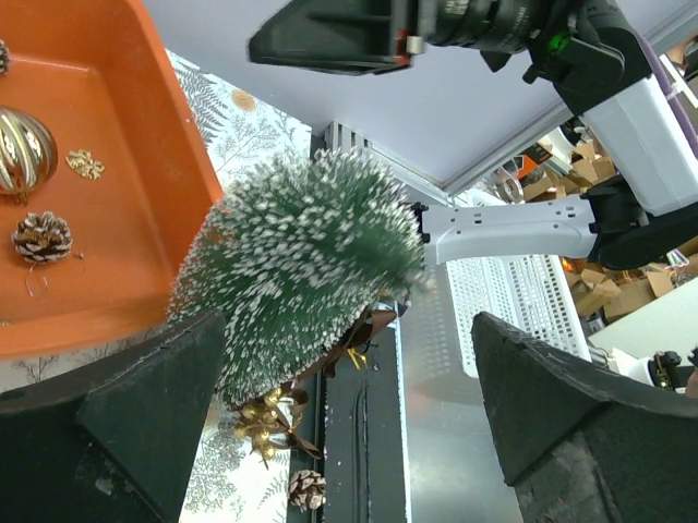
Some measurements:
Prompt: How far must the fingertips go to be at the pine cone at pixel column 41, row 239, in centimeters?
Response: 34.5 cm

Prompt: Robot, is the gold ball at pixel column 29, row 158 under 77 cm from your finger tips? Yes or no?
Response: yes

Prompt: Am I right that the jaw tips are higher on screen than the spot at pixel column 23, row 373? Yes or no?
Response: yes

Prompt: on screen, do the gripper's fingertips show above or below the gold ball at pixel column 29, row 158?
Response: below

